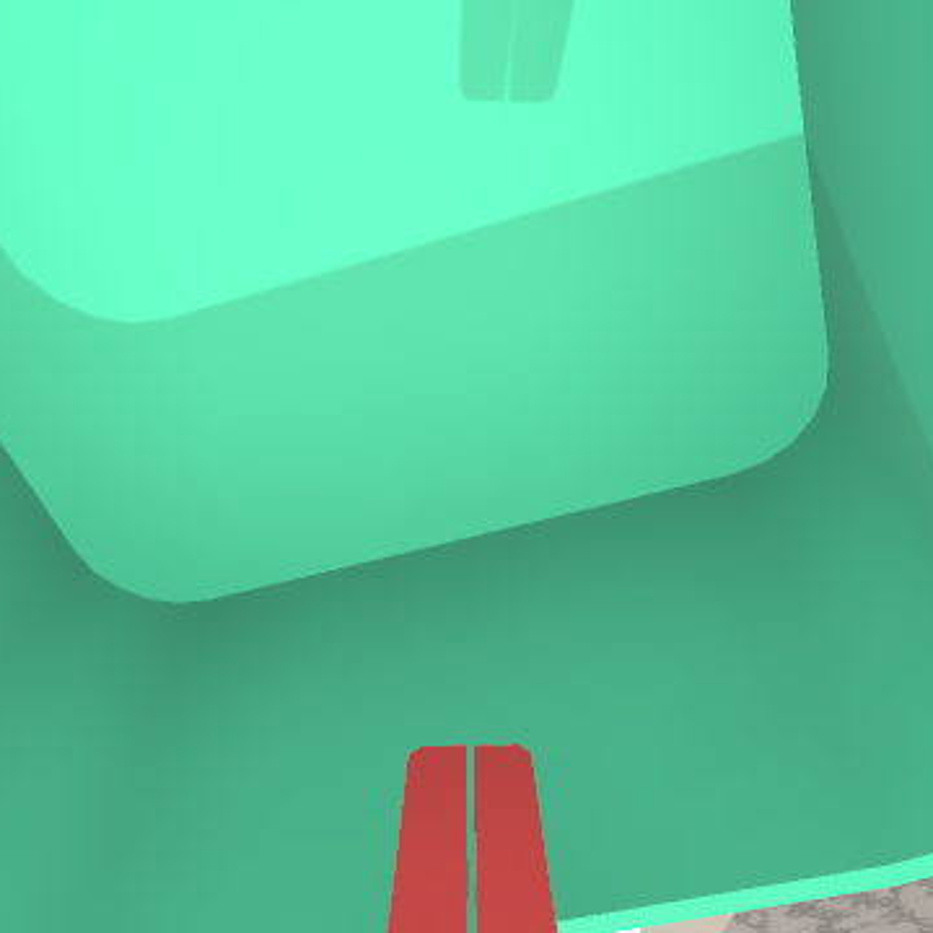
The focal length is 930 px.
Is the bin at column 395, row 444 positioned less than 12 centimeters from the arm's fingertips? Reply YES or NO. YES
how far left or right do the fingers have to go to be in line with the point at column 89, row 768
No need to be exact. left 5 centimeters
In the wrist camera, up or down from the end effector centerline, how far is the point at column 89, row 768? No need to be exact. down 3 centimeters
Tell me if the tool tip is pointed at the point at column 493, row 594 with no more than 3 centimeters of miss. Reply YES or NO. YES
